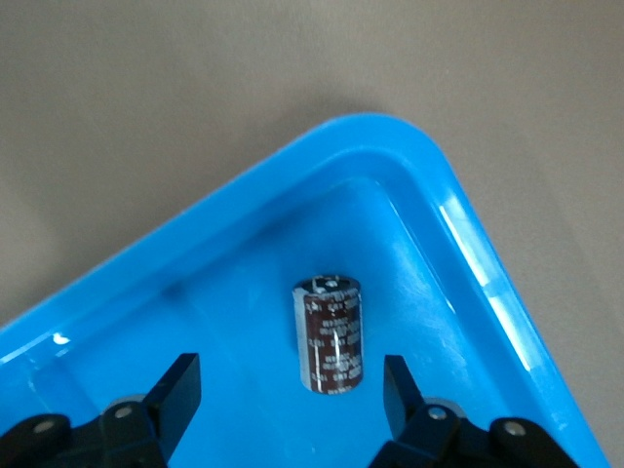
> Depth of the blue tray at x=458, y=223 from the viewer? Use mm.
144 millimeters.
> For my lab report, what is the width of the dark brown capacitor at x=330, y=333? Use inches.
1.1 inches.
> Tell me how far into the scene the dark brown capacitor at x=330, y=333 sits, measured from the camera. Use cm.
15.8 centimeters.
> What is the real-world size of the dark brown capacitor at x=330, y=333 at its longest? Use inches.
2.1 inches.
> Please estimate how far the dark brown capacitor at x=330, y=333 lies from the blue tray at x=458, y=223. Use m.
0.068 meters.
